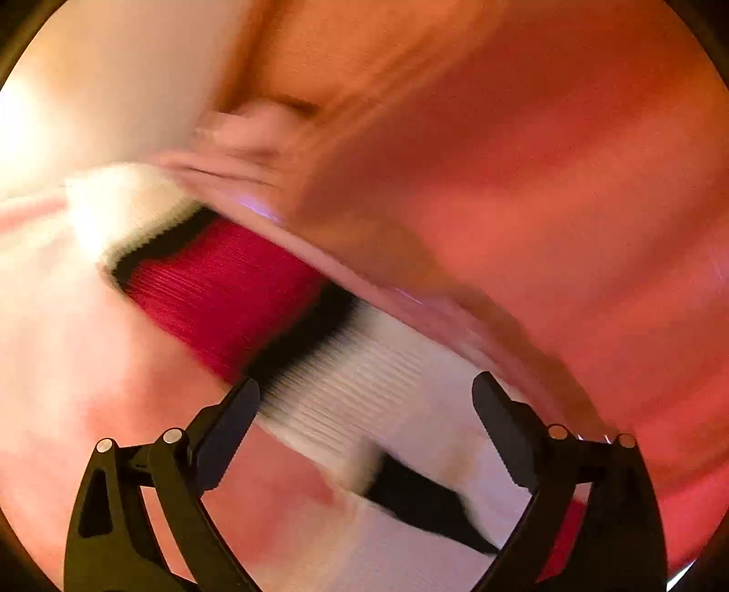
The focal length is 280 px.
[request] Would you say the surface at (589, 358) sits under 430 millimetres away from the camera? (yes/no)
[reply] Yes.
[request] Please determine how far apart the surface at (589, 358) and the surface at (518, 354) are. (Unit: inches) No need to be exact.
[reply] Approx. 4 inches.
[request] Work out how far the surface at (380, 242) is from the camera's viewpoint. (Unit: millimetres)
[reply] Approx. 267 millimetres.
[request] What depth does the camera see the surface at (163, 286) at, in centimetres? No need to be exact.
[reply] Approx. 19 centimetres.
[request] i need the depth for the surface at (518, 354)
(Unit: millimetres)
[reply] Approx. 315 millimetres.
